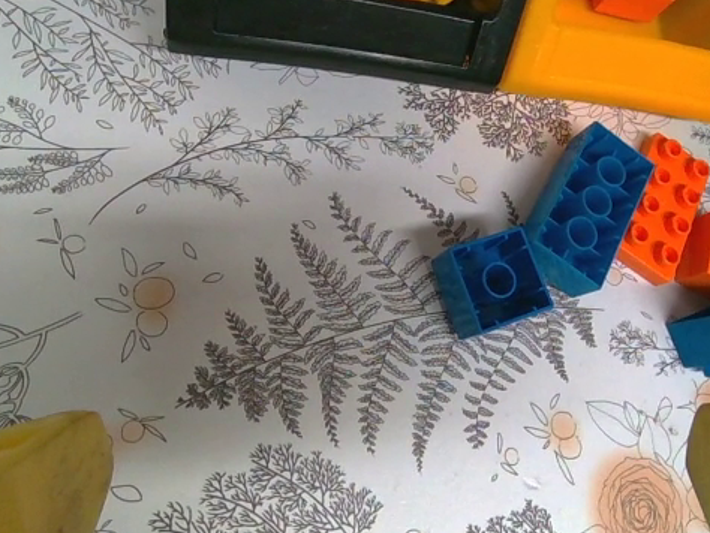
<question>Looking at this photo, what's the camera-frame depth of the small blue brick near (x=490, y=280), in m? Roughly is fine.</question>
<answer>0.21</answer>
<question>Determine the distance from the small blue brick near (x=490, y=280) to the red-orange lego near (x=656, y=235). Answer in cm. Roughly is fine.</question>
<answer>9</answer>
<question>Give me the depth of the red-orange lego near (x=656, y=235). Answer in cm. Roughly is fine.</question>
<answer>25</answer>
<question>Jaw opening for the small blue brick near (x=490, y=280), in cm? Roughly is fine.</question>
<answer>4</answer>
